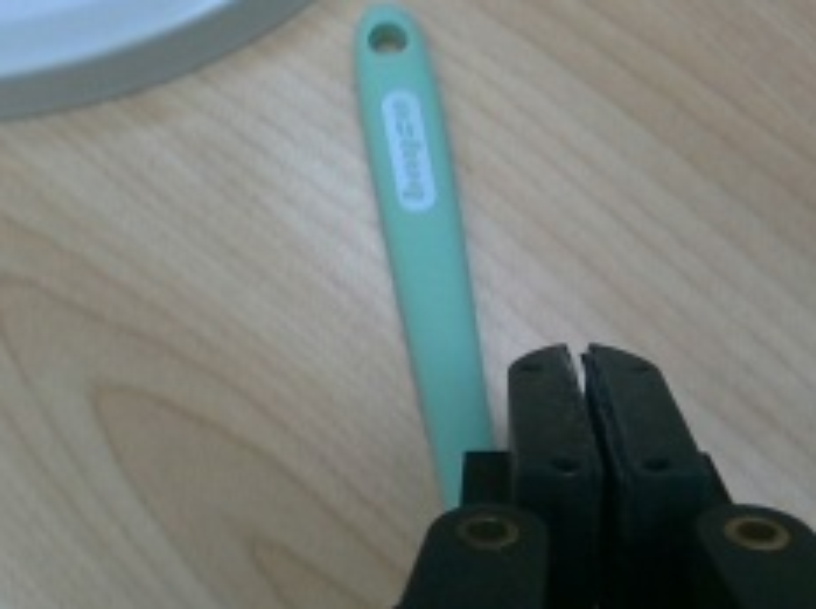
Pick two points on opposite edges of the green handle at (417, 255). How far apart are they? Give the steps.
Physical span: about 1.4 cm
Endpoints: (390, 261), (465, 245)
Apparent span = sqrt((465 - 390)^2 + (261 - 245)^2) = 77 px
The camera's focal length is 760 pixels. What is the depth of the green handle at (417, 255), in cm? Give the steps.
Distance from the camera = focal length * physical span / apparent span = 760 * 1.4 / 77 = 13.8 cm
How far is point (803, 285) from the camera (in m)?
0.149
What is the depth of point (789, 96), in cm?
15.8
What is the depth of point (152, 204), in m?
0.143
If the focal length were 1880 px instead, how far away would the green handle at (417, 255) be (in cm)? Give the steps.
Distance from the camera = focal length * physical span / apparent span = 1880 * 1.4 / 77 = 34.2 cm
